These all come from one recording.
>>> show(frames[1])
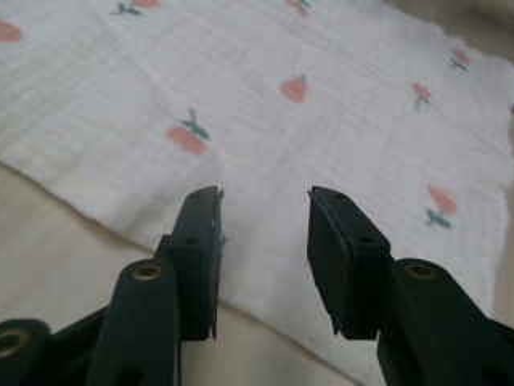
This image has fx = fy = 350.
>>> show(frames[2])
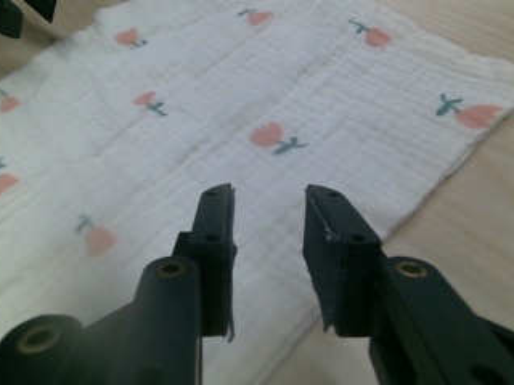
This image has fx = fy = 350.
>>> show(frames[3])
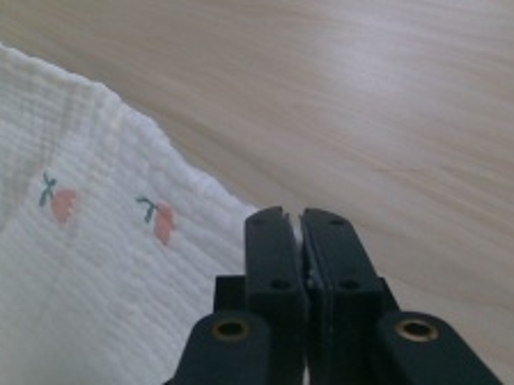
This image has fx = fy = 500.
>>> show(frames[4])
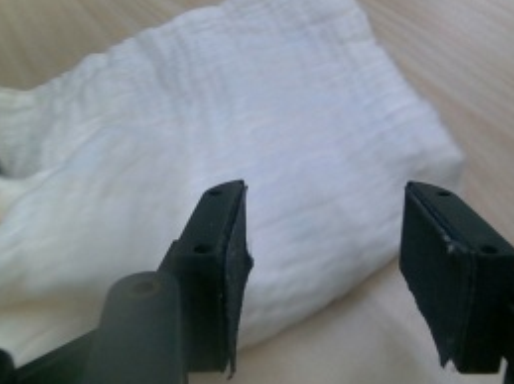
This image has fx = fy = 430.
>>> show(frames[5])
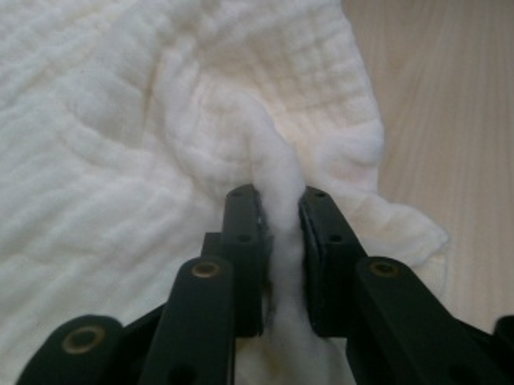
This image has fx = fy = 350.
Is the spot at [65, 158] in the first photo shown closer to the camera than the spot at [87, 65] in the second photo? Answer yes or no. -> yes
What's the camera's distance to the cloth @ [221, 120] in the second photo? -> about 0.195 meters
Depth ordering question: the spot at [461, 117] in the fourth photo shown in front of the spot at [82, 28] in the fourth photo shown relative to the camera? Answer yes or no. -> yes
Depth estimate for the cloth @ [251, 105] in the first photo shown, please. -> about 0.177 meters
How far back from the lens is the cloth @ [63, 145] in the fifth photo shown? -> about 0.093 meters
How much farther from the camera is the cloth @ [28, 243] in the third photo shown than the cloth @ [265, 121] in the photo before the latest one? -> 0.034 meters
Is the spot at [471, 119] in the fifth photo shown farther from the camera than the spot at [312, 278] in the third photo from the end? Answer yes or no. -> yes
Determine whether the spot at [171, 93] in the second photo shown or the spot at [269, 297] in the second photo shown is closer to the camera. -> the spot at [269, 297] in the second photo shown
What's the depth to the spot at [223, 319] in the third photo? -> about 0.071 meters
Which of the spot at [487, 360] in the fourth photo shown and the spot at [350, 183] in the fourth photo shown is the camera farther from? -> the spot at [350, 183] in the fourth photo shown
